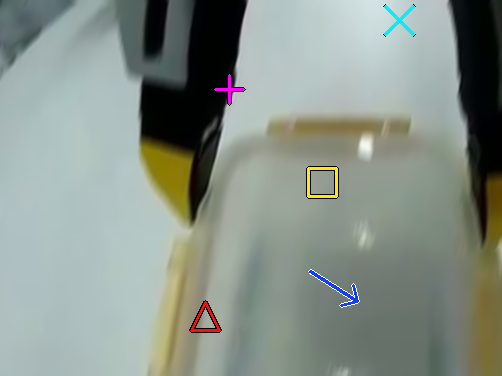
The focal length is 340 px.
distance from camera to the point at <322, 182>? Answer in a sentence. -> In camera coordinates, the point at <322, 182> has a depth of 0.186 m.
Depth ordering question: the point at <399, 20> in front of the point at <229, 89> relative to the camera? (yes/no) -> no
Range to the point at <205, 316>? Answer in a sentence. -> In this image, the depth of the point at <205, 316> is roughly 0.165 m.
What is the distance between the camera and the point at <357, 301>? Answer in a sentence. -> From where the picture was taken, the point at <357, 301> is about 0.149 m away.
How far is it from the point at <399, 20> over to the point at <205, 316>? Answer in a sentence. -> Measured in 3D, the distance from the point at <399, 20> to the point at <205, 316> is 0.356 m.
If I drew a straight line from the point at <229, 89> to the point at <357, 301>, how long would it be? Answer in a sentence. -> The real-world distance between the point at <229, 89> and the point at <357, 301> is approximately 0.110 m.
